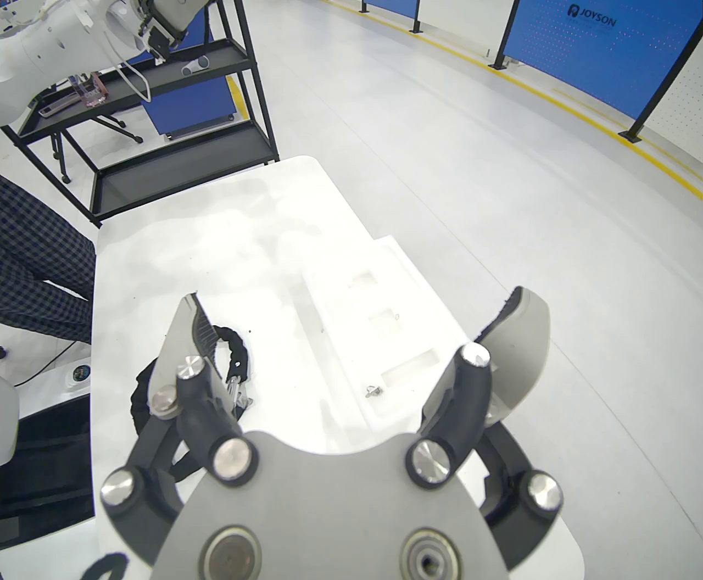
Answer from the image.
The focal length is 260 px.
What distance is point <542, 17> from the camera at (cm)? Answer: 201.0 centimetres
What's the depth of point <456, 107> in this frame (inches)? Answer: 82.6 inches
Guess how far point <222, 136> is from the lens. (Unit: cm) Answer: 128.2 centimetres
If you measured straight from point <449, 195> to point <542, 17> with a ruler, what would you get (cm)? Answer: 218.0 centimetres
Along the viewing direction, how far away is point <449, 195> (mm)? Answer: 1532 millimetres
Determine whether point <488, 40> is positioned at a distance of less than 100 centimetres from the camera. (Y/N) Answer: N
